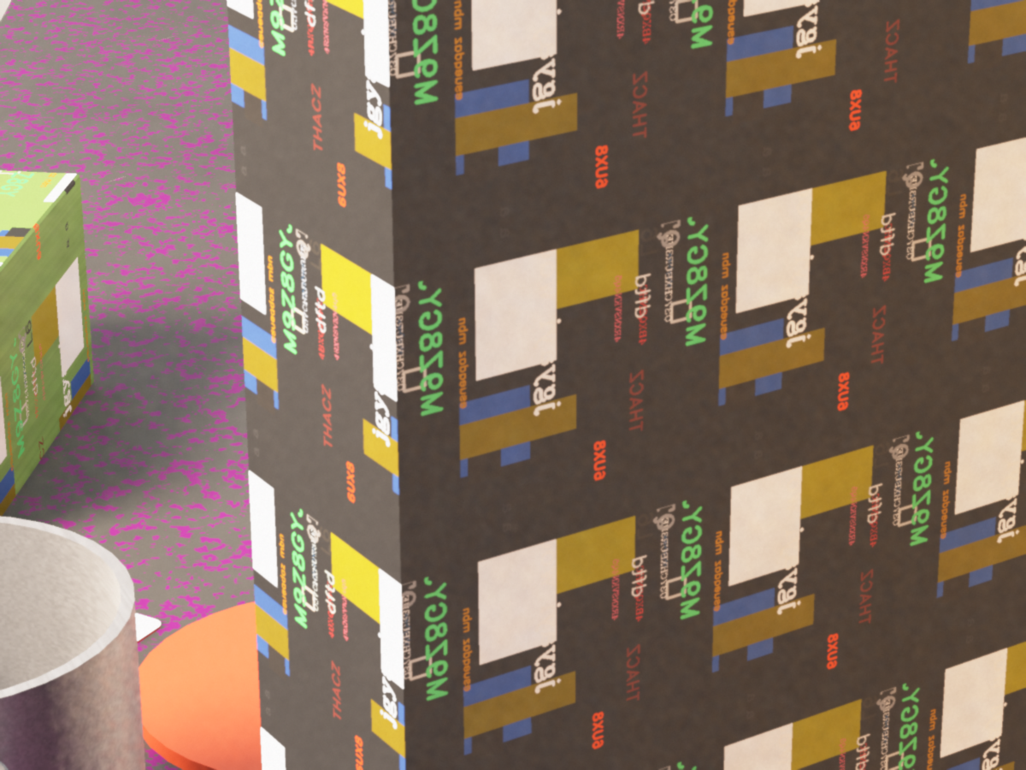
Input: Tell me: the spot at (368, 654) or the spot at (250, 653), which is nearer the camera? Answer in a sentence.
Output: The closer one is the spot at (368, 654).
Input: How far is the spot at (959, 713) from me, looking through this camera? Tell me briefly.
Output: Close to 58 cm.
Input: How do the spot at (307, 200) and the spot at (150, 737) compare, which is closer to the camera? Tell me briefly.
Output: The spot at (307, 200), it seems.
